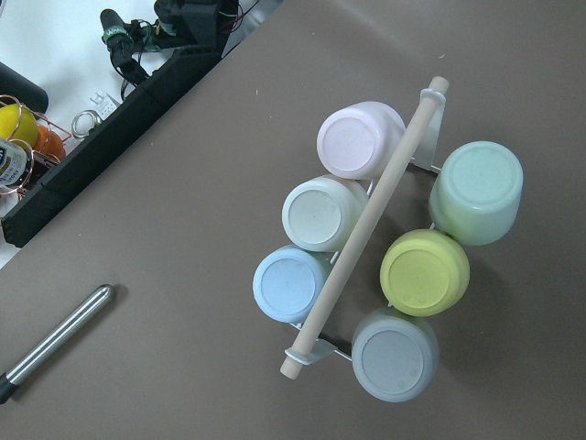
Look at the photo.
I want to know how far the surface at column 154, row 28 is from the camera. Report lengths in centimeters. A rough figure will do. 72 cm
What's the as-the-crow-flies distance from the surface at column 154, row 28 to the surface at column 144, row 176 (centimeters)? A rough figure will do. 30 cm
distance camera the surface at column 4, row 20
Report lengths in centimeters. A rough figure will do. 88 cm
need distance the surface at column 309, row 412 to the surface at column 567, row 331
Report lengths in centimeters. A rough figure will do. 28 cm
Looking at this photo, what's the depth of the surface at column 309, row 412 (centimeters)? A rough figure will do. 46 cm
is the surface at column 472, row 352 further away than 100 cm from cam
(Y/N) N
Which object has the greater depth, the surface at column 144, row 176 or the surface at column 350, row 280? the surface at column 144, row 176
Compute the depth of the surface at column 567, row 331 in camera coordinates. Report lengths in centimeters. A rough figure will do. 42 cm
